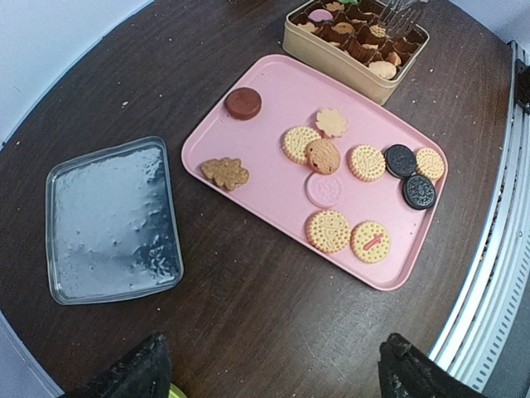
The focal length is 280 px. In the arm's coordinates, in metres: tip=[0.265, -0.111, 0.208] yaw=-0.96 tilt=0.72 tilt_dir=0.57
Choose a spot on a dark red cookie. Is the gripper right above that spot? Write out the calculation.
Dark red cookie: at (243, 101)
Spot straight below the gripper: (268, 311)
Offset right in the image: about -0.033 m
Offset up in the image: about 0.246 m
Image right, in the arm's axes = (cos(yaw), sin(yaw)) = (cos(-0.96), sin(-0.96)) = (0.574, -0.819)
Image up, in the arm's axes = (-sin(yaw), cos(yaw)) = (0.819, 0.574)
Move = offset right * image right + offset up * image up = -0.033 * (0.574, -0.819) + 0.246 * (0.819, 0.574) = (0.183, 0.168) m
Target = tip + move = (0.265, -0.111) + (0.183, 0.168) = (0.448, 0.057) m
Distance to move = sqrt(0.183^2 + 0.168^2) = 0.248 m
Lined up (within 0.02 m)? 0.248 >= 0.02, so no
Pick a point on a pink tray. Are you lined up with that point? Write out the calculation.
Pink tray: at (295, 91)
Spot straight below the gripper: (268, 311)
Offset right in the image: about 0.035 m
Offset up in the image: about 0.278 m
Image right, in the arm's axes = (cos(yaw), sin(yaw)) = (cos(-0.96), sin(-0.96)) = (0.574, -0.819)
Image up, in the arm's axes = (-sin(yaw), cos(yaw)) = (0.819, 0.574)
Move = offset right * image right + offset up * image up = 0.035 * (0.574, -0.819) + 0.278 * (0.819, 0.574) = (0.248, 0.131) m
Target = tip + move = (0.265, -0.111) + (0.248, 0.131) = (0.513, 0.020) m
Distance to move = sqrt(0.248^2 + 0.131^2) = 0.280 m
Lined up (within 0.02 m)? 0.280 >= 0.02, so no
